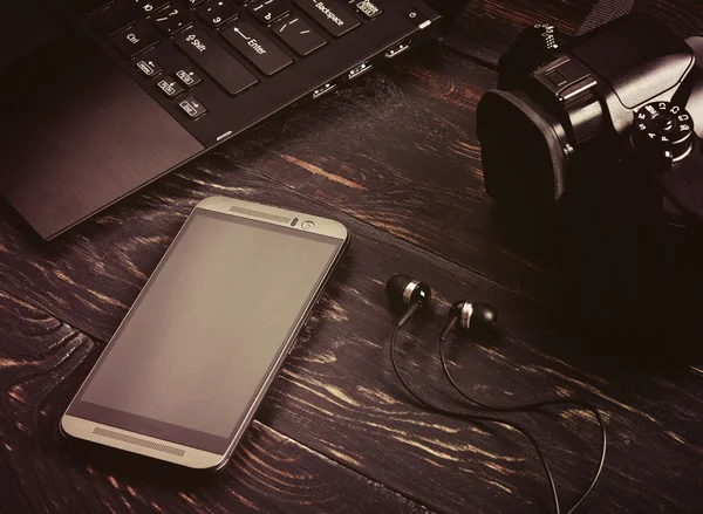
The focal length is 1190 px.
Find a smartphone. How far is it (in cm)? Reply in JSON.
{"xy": [206, 333], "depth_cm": 52.0}
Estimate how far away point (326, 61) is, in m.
0.59
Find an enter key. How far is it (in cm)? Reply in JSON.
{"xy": [257, 48], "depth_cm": 58.6}
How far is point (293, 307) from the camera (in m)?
0.52
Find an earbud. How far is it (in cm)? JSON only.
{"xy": [470, 317], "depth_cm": 51.0}
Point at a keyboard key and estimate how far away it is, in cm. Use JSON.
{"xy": [216, 61], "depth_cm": 58.2}
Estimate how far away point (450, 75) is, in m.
0.61
